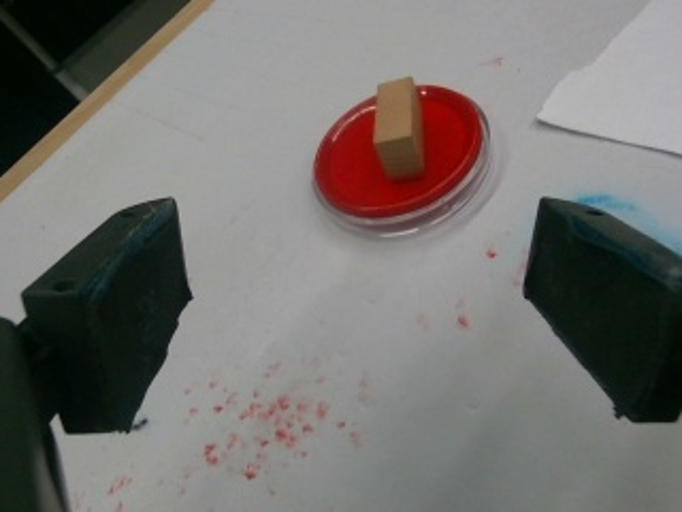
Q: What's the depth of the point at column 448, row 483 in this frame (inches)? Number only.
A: 5.4
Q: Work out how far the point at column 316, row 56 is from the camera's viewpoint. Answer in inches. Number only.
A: 11.7
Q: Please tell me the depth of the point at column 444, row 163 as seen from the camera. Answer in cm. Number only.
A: 19.0
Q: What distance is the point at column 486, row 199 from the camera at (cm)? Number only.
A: 18.9
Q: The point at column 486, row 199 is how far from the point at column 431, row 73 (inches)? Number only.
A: 3.7
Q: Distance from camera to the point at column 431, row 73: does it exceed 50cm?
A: no
